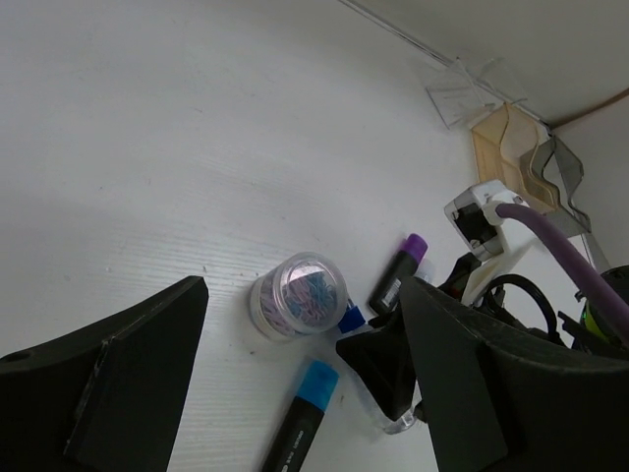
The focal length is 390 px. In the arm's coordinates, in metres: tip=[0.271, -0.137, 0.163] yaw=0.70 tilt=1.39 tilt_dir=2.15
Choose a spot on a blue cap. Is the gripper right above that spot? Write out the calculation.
Blue cap: pixel (317, 387)
Where the gripper would land: (191, 350)
Offset right in the image ≈ 0.095 m
Offset up in the image ≈ -0.021 m
Image right, in the arm's axes = (cos(yaw), sin(yaw)) = (cos(0.70), sin(0.70)) = (0.765, 0.644)
Image up, in the arm's axes = (-sin(yaw), cos(yaw)) = (-0.644, 0.765)
Move = offset right · image right + offset up · image up = 0.095 · (0.765, 0.644) + (-0.021) · (-0.644, 0.765) = (0.086, 0.045) m
New position = tip + move = (0.271, -0.137) + (0.086, 0.045) = (0.357, -0.092) m
Length of the move = √(0.086² + 0.045²) = 0.097 m
Lined up (within 0.02 m)? 0.097 ≥ 0.02, so no
